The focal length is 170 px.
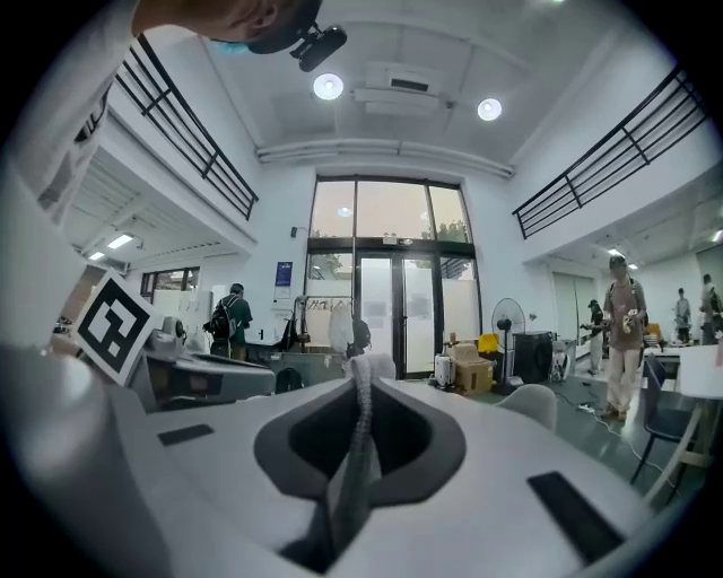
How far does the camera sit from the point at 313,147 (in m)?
2.92

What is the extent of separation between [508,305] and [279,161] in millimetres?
5499

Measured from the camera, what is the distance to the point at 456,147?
114.50 inches

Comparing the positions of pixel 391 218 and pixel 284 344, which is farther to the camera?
pixel 391 218

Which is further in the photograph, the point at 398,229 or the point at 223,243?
the point at 398,229

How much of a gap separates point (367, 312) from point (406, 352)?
1.01m

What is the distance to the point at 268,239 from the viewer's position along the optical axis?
2.91 m

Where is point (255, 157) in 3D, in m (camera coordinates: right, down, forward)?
(-2.366, -2.971, 2.756)

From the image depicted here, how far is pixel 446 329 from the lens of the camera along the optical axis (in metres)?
2.99

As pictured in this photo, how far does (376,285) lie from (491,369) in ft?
7.78

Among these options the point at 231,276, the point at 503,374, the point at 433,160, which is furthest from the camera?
the point at 433,160

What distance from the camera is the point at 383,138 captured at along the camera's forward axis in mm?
2836

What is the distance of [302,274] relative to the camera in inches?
114.06

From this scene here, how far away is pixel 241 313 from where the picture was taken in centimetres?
203.2

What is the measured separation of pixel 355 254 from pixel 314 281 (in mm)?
920

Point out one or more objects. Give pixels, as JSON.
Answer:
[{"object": "cloth", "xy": [353, 458]}]

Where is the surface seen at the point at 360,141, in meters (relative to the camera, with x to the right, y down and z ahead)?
(-0.078, -3.149, 2.846)

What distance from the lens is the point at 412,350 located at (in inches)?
116.09
